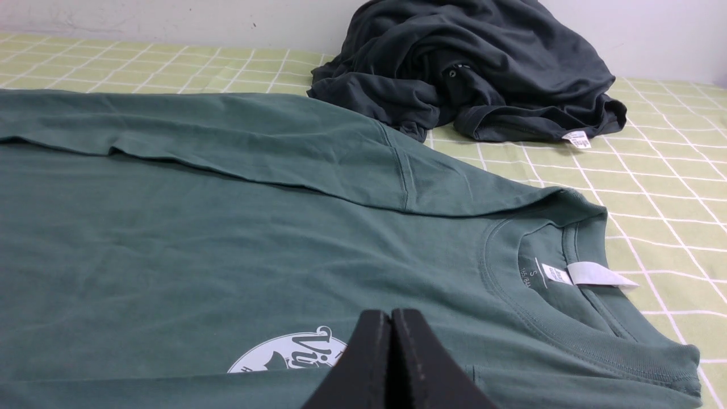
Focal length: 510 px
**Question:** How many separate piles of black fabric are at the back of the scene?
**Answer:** There is one pile of black fabric at the back.

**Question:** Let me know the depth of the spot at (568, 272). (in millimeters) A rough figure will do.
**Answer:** 392 mm.

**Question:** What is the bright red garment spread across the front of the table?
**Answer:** The garment spread across the front is dark green, not red, and it looks like a shirt or similar piece of clothing.

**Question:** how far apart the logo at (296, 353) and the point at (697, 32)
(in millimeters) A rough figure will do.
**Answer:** 753 mm.

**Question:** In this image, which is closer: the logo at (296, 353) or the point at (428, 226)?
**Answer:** The logo at (296, 353).

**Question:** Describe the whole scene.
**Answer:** A dark green garment with a white print near the front lies spread out on a pale surface marked with a grid of lines. Behind it is a crumpled heap of black fabric with a small white tag. The dark tips of a gripper poke into view at the bottom.

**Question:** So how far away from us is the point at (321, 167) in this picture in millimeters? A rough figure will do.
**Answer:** 491 mm.

